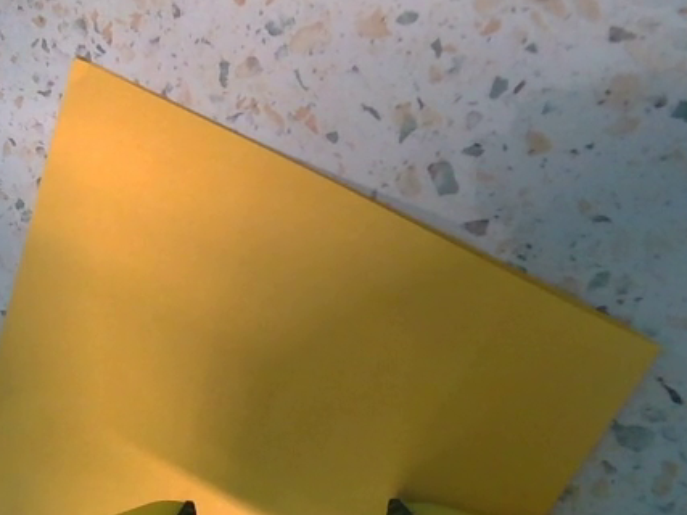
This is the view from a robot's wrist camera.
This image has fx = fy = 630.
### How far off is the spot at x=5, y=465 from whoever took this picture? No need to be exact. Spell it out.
twelve centimetres

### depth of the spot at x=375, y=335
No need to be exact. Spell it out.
nine centimetres

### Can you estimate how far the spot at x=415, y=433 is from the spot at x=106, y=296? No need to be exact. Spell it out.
six centimetres

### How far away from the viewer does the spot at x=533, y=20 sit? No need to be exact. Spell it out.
eight centimetres

